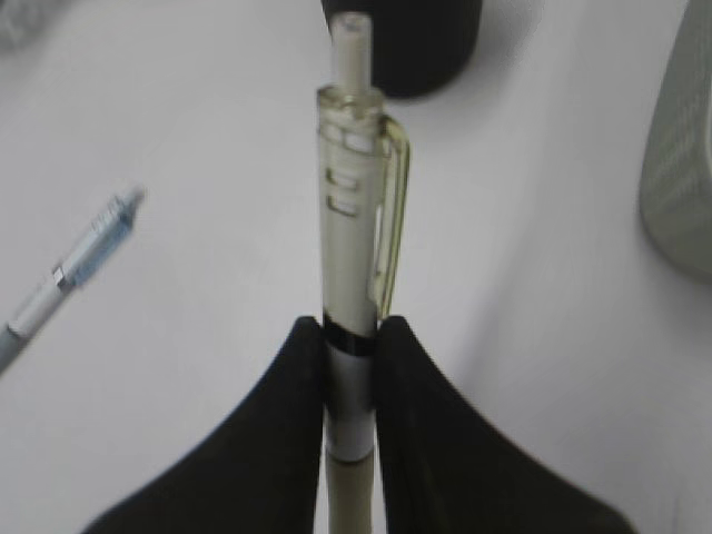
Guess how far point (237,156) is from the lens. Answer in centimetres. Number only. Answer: 28.6
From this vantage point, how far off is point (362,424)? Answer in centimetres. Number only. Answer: 12.3
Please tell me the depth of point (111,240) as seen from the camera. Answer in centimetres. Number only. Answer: 28.7
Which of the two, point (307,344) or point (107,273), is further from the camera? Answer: point (107,273)
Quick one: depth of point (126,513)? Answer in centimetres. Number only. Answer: 5.8
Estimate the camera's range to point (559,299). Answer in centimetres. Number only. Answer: 25.8
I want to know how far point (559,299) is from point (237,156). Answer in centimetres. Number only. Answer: 17.6
